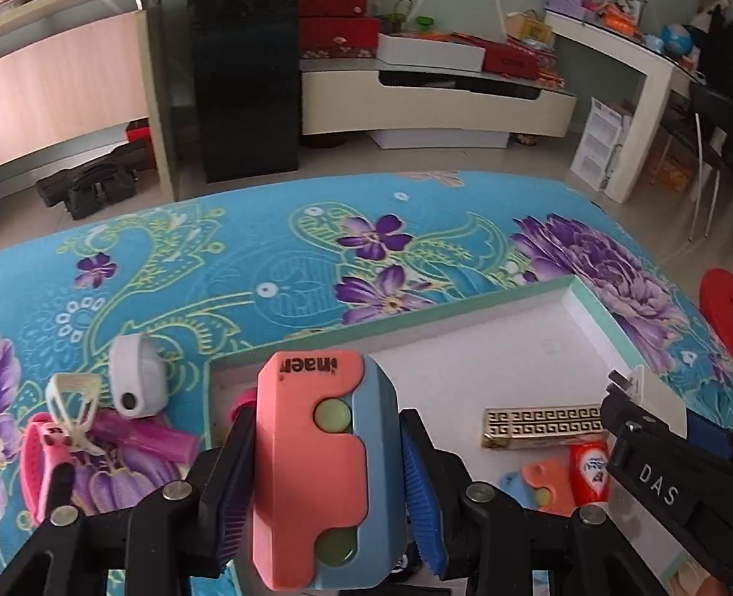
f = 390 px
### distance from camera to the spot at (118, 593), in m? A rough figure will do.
~0.13 m

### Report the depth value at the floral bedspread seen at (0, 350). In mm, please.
~212 mm

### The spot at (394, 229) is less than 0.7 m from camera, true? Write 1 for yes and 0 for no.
1

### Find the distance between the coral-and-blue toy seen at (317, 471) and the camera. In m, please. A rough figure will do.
~0.09 m

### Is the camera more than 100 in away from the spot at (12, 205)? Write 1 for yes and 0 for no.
0

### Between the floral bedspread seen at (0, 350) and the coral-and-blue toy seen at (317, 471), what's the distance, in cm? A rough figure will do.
~31 cm

